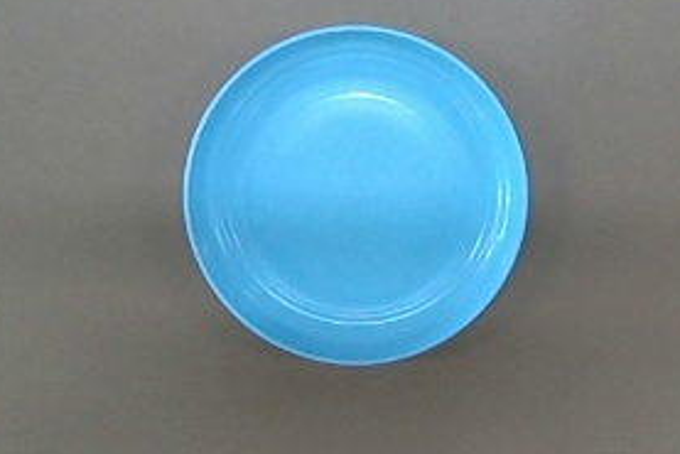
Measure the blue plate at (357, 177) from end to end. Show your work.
Actual size ~ 19.5 cm
Endpoints: (185, 196), (526, 196)
Size in the image = 526 - 185 = 341 px
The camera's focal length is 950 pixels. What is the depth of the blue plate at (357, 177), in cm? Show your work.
Depth = focal length * actual size / size in the image = 950 * 19.5 / 341 = 54.3 cm
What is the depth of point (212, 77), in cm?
55.9
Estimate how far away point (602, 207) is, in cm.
57.4
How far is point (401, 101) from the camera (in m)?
0.556
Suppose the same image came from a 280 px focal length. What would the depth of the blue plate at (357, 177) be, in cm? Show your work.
Depth = focal length * actual size / size in the image = 280 * 19.5 / 341 = 16.0 cm
